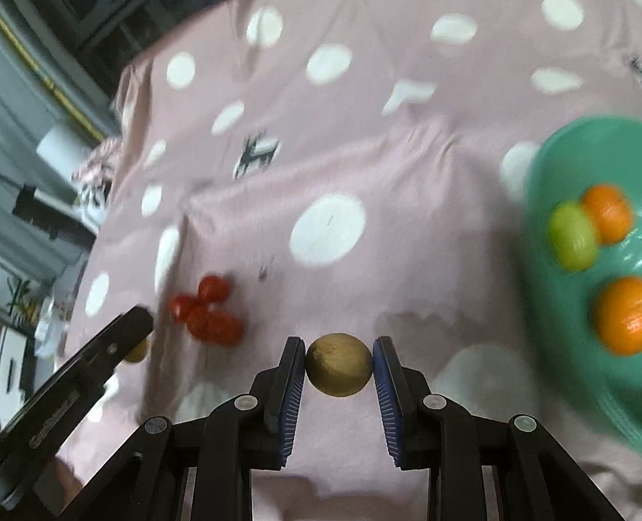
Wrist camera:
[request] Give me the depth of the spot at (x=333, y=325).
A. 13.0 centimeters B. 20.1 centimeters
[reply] B
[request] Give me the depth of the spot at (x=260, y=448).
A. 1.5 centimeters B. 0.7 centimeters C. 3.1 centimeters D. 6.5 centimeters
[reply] D
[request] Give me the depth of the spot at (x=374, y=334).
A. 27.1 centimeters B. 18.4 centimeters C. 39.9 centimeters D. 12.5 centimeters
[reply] B
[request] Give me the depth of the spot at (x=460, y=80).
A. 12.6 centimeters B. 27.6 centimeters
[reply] B
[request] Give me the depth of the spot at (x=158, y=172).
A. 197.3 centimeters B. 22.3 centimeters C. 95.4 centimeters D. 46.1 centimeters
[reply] D
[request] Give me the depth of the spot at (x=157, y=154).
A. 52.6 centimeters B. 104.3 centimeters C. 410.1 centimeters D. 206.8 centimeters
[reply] A
